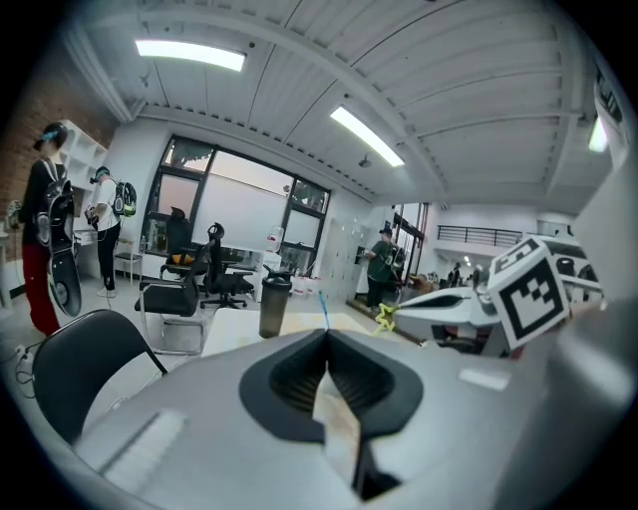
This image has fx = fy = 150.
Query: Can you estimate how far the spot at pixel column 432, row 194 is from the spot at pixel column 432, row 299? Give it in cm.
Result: About 340.1 cm
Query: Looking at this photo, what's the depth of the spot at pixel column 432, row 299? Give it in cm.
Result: About 17.7 cm
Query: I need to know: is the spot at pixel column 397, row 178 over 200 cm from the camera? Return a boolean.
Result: True
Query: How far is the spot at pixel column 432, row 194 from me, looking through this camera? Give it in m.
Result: About 2.535 m
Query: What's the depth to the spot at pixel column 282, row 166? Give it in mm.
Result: About 2734 mm
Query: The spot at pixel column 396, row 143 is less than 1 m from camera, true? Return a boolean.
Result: False
